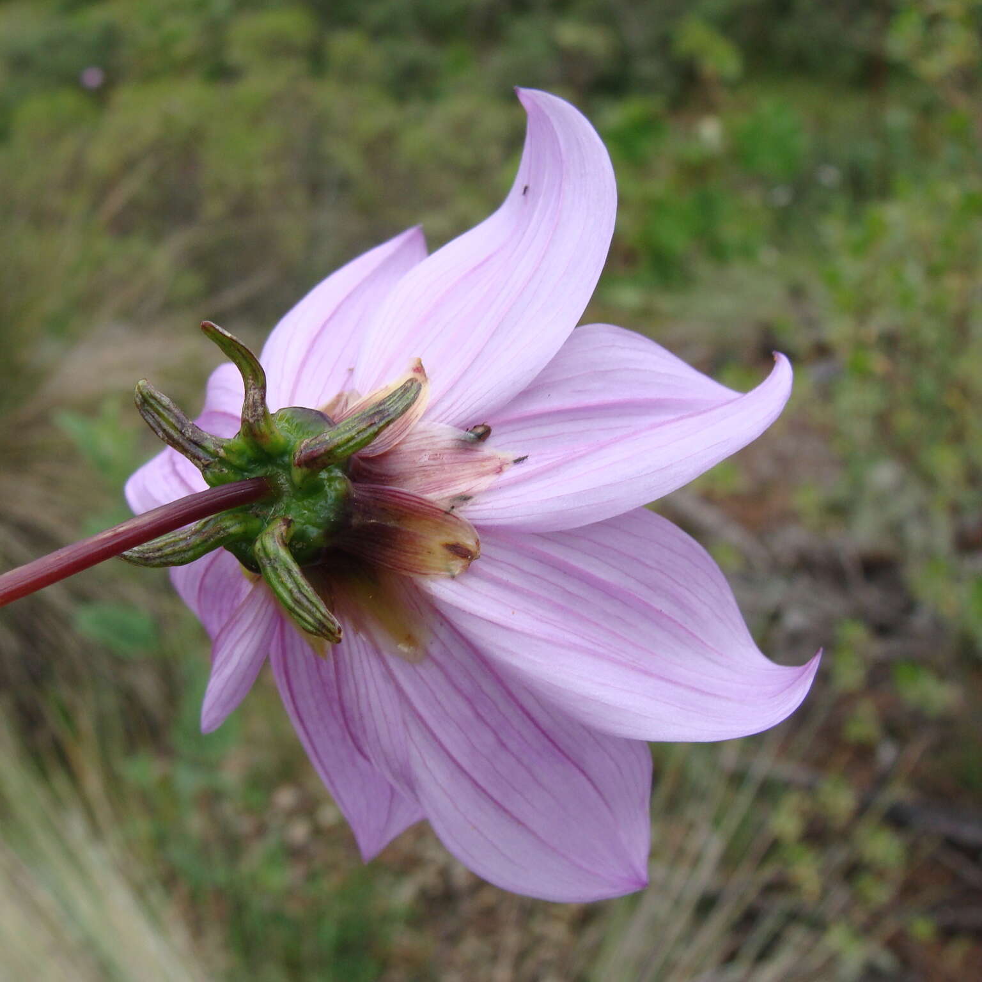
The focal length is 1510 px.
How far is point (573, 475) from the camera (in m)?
0.163
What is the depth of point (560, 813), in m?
0.175
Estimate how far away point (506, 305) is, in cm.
17.6
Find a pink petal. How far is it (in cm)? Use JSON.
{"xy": [623, 630], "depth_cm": 16.7}
